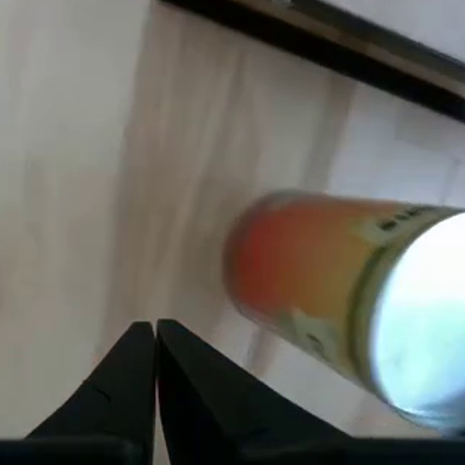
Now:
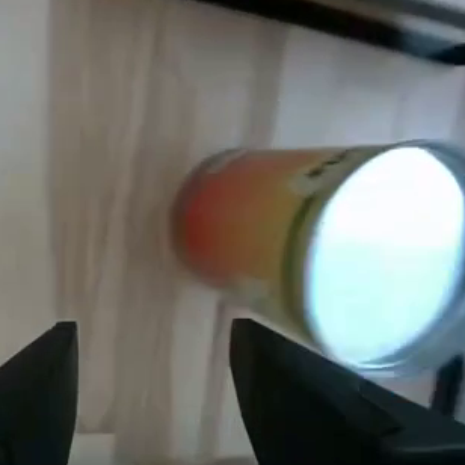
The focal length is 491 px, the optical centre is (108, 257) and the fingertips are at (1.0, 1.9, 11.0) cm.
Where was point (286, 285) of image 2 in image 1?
[350, 329]
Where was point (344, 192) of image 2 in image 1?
[415, 247]
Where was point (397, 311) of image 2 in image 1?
[446, 365]
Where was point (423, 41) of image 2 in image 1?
out of view
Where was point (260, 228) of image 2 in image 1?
[325, 270]
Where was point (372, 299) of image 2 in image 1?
[425, 350]
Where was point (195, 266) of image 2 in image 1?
[243, 297]
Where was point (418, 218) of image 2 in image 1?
out of view
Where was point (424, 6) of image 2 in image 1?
out of view
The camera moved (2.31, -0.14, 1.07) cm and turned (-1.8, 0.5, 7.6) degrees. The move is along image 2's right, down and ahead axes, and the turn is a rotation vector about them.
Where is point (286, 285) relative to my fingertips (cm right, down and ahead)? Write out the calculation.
Match in image 1: (350, 329)
Lens distortion: small
Without the rotation = (350, 329) rotated by (1.8, -0.5, -7.6) degrees = (350, 281)
Disparity in x = 350 - 286 = 64 px
Pixels from centre = 350 - 108 = 242 px
Depth = (focal length * move right - pixels from centre * move ahead) / disparity = (491 * 2.31 - 242 * 1.07) / 64 = (1134.21 - 258.94) / 64 = 875.27 / 64 = 13.7 cm
Right of the camera = (x - centre x) * depth / focal length = (286 - 108) * 13.7 / 491 = 5.0 cm
Down from the camera = (y - centre y) * depth / focal length = (285 - 257) * 13.7 / 491 = 0.8 cm
From the fingertips = (right, down, depth) - fingertips = (5.0, 0.8, 13.7) - (1.0, 1.9, 11.0) = (4.0, -1.1, 2.7) cm
Between the fingers? no
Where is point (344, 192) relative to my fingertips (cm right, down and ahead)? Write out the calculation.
Match in image 1: (415, 247)
Lens distortion: small
Without the rotation = (415, 247) rotated by (1.8, -0.5, -7.6) degrees = (405, 192)
Disparity in x = 405 - 344 = 61 px
Pixels from centre = 405 - 108 = 297 px
Depth = (focal length * move right - pixels from centre * move ahead) / disparity = (491 * 2.31 - 297 * 1.07) / 61 = (1134.21 - 317.79) / 61 = 816.42 / 61 = 13.4 cm
Right of the camera = (x - centre x) * depth / focal length = (344 - 108) * 13.4 / 491 = 6.4 cm
Down from the camera = (y - centre y) * depth / focal length = (192 - 257) * 13.4 / 491 = -1.8 cm
From the fingertips = (right, down, depth) - fingertips = (6.4, -1.8, 13.4) - (1.0, 1.9, 11.0) = (5.4, -3.7, 2.4) cm
Between the fingers? no
